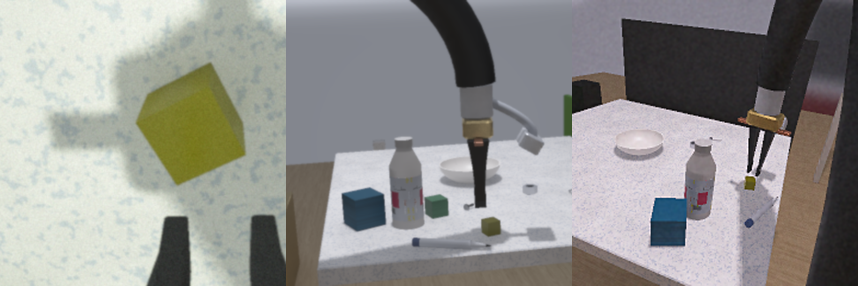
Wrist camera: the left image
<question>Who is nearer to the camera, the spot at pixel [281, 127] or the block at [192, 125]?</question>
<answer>The block at [192, 125] sits closer.</answer>
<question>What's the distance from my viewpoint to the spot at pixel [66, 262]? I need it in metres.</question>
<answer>Around 0.188 m.</answer>
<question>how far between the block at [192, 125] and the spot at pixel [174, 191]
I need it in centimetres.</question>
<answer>It comes to 4.4 cm.</answer>
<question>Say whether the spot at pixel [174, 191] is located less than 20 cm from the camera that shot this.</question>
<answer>yes</answer>
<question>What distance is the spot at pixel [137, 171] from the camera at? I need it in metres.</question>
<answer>It's 0.164 m away.</answer>
